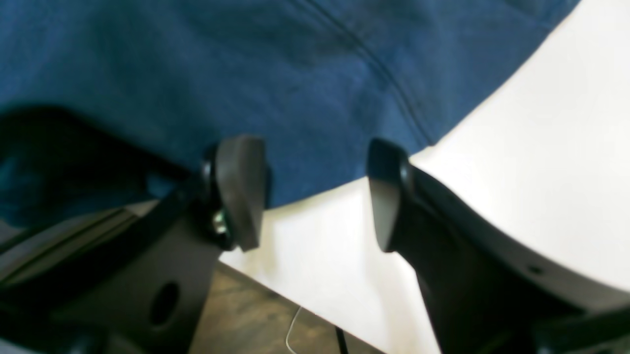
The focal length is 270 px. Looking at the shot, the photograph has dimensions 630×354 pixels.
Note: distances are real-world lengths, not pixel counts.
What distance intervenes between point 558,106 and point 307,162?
0.445 feet

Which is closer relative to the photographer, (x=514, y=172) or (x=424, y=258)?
(x=424, y=258)

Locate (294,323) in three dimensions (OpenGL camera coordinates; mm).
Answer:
(-81, -560, -1029)

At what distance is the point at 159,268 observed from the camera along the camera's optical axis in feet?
0.210

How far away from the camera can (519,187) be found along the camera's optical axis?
0.148 m

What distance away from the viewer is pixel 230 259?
0.147m

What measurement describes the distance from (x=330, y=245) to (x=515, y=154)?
0.111 metres

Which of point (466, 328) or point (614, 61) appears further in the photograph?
point (614, 61)

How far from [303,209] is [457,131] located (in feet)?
0.307

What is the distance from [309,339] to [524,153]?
3.673 feet

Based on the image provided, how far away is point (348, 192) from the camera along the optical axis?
144 mm

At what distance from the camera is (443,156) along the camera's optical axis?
0.146 meters

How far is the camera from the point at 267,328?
1021 mm

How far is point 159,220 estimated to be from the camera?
0.230 ft

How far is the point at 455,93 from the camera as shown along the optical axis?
144 mm

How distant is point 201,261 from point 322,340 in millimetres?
1150

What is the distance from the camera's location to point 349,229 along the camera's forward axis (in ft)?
0.489

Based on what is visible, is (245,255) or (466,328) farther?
(245,255)

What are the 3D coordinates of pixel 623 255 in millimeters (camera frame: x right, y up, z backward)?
(193, -49, -165)

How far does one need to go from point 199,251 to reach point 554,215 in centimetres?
18.8

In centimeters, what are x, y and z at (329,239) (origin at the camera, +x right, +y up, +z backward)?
(0.7, -3.4, -14.9)
